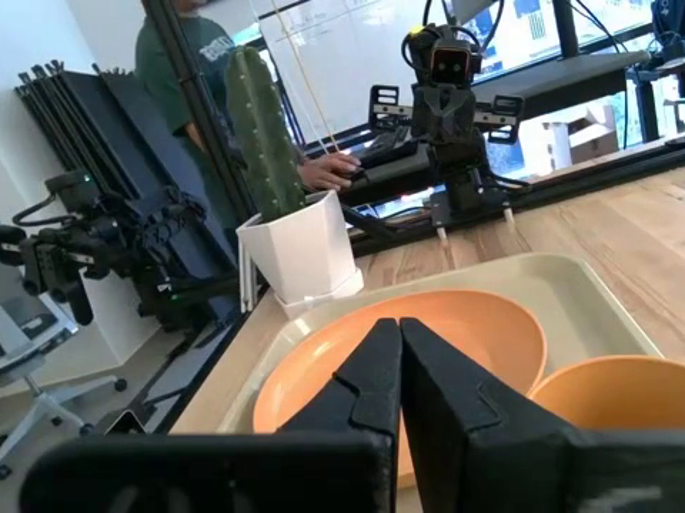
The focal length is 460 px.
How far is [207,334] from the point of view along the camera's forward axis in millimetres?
3154

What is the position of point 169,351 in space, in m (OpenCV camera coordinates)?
(-1.141, 0.627, 3.098)

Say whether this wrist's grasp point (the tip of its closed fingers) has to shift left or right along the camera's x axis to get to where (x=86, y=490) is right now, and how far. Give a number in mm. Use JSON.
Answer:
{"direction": "left", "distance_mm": 34}

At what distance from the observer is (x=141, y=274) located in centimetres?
89.9

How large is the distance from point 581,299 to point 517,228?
252 mm

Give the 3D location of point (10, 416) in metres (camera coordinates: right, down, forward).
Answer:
(-2.088, 1.012, 2.972)

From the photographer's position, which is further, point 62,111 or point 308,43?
point 308,43

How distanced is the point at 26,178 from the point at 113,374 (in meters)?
1.306

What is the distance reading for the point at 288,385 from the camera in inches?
17.27

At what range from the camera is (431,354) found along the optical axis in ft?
0.274

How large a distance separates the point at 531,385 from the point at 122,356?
328.2 centimetres

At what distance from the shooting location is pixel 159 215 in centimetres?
91.5

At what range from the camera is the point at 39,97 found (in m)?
2.596

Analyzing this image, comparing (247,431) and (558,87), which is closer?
(247,431)

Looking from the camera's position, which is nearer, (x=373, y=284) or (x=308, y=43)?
(x=373, y=284)

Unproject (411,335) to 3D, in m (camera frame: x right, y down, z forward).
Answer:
(0.014, 0.016, 0.094)

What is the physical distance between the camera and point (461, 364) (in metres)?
0.079

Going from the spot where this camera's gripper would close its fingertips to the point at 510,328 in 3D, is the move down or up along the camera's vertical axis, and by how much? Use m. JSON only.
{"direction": "down", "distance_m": 0.044}

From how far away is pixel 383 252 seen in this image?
0.779 m

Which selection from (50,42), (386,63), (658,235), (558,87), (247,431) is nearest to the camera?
(247,431)

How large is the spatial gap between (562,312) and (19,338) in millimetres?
2709

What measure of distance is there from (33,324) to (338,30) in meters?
2.665

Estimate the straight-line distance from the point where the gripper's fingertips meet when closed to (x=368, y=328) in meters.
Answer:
0.394

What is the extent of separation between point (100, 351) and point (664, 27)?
403.9cm

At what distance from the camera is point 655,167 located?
681 millimetres

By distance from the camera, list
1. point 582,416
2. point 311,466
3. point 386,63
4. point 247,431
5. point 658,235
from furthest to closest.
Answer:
point 386,63 > point 658,235 > point 247,431 > point 582,416 > point 311,466

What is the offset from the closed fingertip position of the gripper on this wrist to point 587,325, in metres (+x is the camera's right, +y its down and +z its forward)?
(0.199, 0.042, 0.286)
